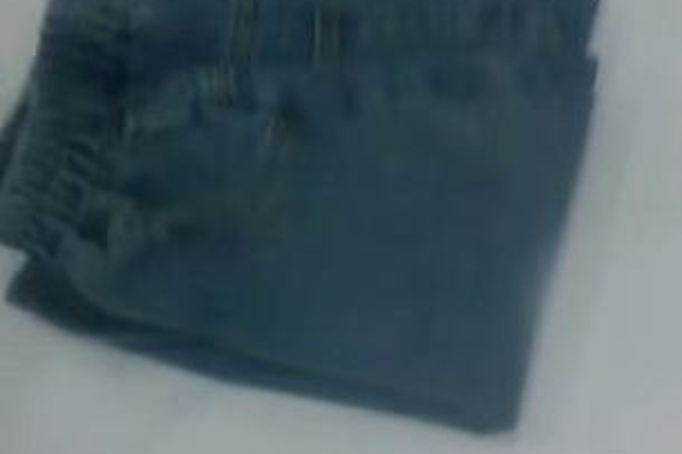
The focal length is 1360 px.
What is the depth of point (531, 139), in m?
0.626
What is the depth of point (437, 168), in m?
0.629
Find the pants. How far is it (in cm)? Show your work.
Pixel: (363, 213)
Edge pixels: (22, 91), (568, 211)
Size in pixels = sqrt((568 - 22)^2 + (211 - 91)^2) = 559 px
Actual size ≈ 26.8 cm
Depth = focal length * actual size / size in pixels = 1360 * 26.8 / 559 = 65.2 cm
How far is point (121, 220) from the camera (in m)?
0.627
